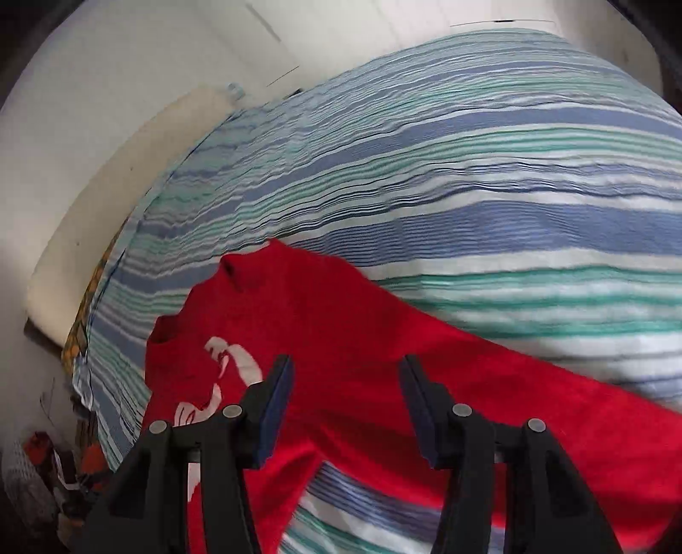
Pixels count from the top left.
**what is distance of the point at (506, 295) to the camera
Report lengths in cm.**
17.3 centimetres

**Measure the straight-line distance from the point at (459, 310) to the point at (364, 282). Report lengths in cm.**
9.1 centimetres

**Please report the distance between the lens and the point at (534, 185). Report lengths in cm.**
19.8 centimetres

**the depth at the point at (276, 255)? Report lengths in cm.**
33.9 centimetres

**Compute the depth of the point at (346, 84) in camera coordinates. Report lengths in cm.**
81.4 centimetres

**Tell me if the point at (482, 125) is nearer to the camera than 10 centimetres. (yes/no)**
no

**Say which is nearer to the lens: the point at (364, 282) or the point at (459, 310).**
the point at (459, 310)

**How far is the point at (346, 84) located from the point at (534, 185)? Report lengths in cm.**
98.2 centimetres

